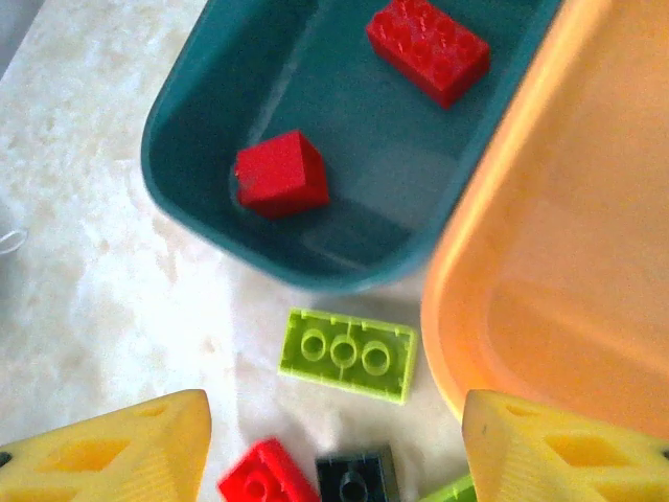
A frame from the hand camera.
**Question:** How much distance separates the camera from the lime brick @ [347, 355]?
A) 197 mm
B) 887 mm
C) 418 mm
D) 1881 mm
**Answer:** A

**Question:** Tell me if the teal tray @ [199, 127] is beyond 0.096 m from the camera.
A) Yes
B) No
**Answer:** A

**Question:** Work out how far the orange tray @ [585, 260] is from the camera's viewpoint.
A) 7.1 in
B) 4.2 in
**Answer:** A

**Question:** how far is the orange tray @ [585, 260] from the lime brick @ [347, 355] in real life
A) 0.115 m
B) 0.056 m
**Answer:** A

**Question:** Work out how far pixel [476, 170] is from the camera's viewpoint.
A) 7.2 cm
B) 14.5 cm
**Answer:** B

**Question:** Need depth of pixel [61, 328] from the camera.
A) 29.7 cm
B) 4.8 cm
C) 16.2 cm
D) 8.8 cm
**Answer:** A

